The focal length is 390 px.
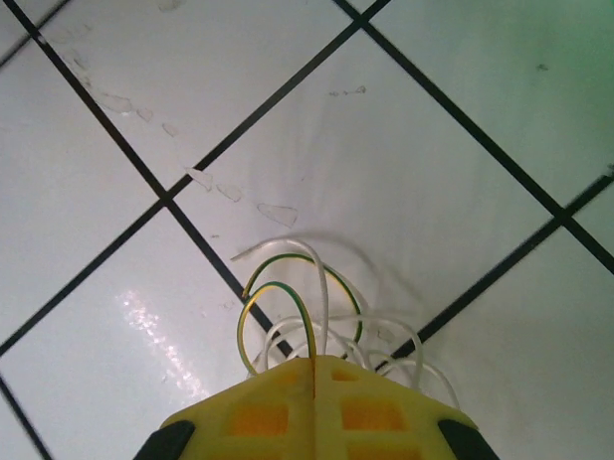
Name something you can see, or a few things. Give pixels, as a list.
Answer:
- cables (309, 328)

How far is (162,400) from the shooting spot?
0.14 m

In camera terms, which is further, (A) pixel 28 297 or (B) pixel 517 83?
(A) pixel 28 297

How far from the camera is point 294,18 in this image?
15.2cm

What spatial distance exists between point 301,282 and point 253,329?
24mm

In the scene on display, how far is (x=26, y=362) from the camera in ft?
0.51

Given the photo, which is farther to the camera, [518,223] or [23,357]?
[23,357]

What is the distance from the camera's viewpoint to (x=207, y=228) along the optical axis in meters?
0.15

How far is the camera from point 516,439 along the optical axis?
0.12 metres

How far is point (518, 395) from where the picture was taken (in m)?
0.13

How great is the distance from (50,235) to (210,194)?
0.232ft

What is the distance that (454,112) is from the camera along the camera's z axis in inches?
5.45

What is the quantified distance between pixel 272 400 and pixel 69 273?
0.407 feet

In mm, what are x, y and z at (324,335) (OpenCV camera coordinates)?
(6, 35, 130)

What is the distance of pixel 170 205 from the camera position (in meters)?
0.15

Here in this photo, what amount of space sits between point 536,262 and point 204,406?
114 millimetres

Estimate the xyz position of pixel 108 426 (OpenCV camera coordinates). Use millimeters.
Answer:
(-75, 75, 146)

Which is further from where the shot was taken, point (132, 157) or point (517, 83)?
point (132, 157)
